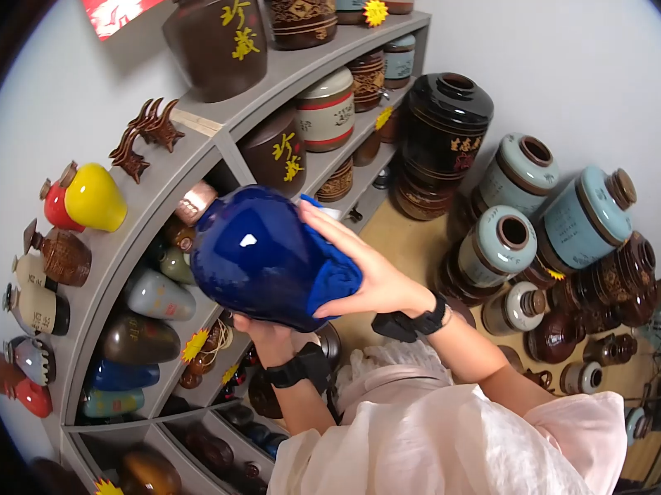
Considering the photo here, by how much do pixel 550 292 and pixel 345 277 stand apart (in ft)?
5.95

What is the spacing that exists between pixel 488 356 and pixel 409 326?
0.13 meters

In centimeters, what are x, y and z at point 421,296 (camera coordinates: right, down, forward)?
(10.4, 5.7, 27.6)

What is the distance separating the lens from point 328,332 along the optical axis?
99.8 centimetres

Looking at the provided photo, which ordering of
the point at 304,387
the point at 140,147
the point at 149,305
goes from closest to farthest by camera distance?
the point at 304,387 < the point at 140,147 < the point at 149,305

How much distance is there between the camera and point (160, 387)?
0.61m

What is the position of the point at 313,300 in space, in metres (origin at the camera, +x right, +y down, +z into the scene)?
(-0.017, 0.053, 0.254)

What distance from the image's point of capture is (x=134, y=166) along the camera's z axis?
0.37 m

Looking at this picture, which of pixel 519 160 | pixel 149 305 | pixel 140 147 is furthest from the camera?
pixel 519 160

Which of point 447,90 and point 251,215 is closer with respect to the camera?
point 251,215

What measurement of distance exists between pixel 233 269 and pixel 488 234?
83.9cm

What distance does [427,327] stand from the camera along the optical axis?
0.28 metres

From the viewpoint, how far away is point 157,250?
59.9 cm

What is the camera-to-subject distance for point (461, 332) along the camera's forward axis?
28.0 cm

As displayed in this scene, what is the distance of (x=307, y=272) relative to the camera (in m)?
0.28

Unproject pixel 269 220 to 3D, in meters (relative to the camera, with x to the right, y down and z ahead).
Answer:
(-0.063, -0.027, 0.254)

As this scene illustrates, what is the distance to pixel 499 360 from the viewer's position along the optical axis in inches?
10.80

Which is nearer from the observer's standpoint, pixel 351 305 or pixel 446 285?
pixel 351 305

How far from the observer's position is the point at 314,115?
719 mm

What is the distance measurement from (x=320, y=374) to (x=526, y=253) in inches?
32.03

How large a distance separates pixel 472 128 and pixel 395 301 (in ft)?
3.24

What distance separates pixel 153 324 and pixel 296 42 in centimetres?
85.7
